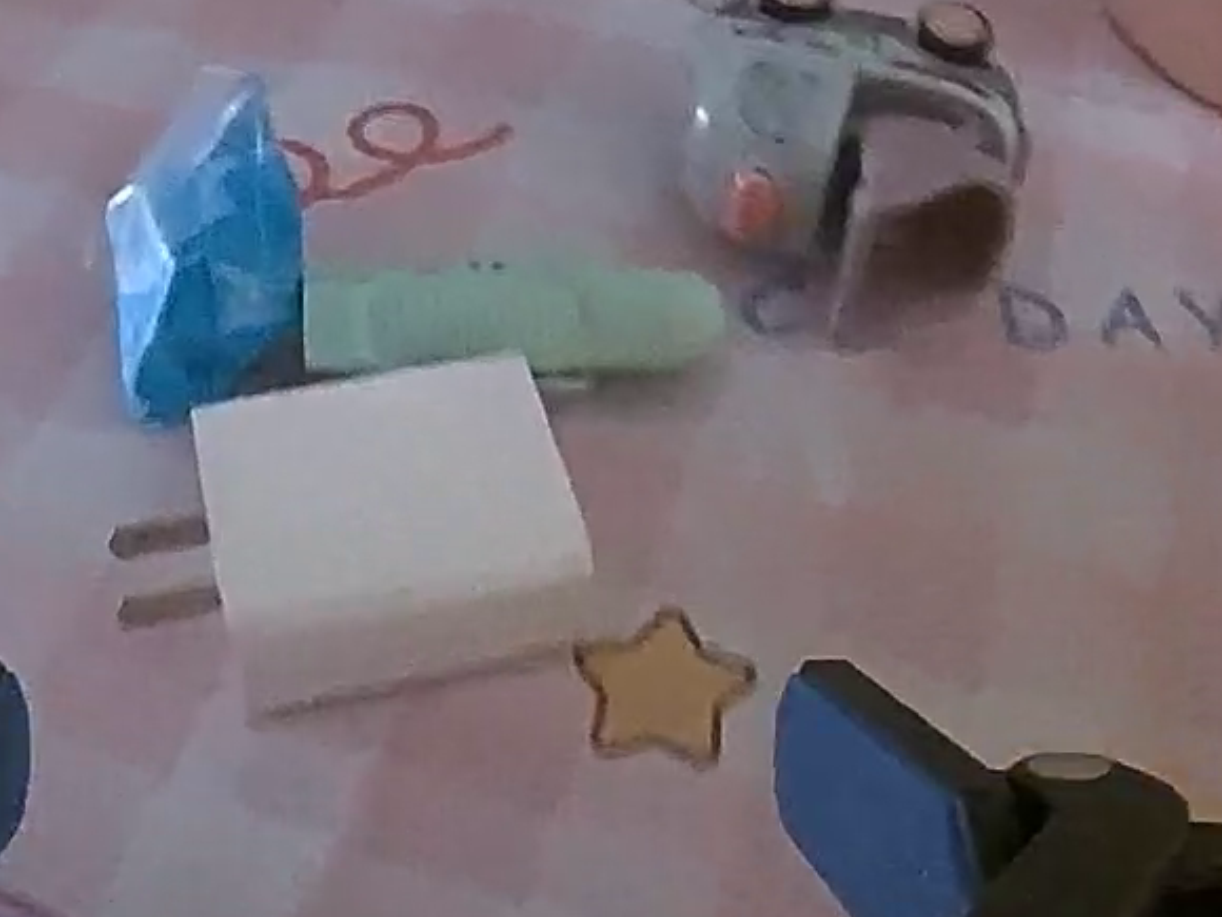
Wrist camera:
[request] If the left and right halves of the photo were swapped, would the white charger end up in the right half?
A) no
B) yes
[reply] B
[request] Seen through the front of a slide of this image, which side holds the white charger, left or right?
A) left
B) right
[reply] A
